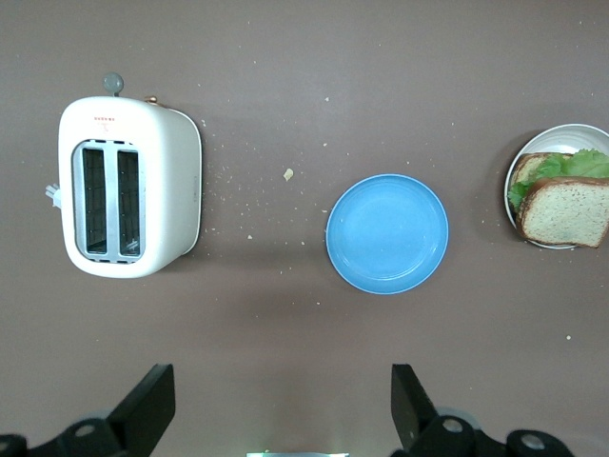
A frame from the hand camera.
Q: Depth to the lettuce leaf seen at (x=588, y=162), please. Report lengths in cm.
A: Looks like 56.6 cm.
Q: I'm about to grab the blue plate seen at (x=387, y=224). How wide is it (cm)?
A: It's about 19.8 cm across.
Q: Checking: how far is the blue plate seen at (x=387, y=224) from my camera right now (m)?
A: Roughly 0.613 m.
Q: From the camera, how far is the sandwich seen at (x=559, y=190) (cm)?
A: I'd estimate 53.3 cm.
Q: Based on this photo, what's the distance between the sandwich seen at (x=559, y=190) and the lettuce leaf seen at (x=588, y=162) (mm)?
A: It comes to 90 mm.
